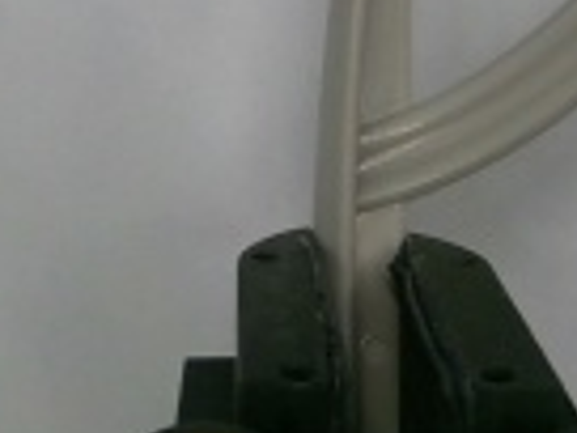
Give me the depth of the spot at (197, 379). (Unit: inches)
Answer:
The camera is 3.2in from the spot at (197, 379).
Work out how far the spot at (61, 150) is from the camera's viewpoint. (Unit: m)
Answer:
The spot at (61, 150) sits about 0.125m away.
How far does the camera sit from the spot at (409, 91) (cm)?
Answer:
Looks like 9.7cm.
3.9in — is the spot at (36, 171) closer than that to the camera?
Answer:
No
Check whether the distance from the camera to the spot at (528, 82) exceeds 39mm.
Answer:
Yes
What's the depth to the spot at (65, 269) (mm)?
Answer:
Its depth is about 121mm.
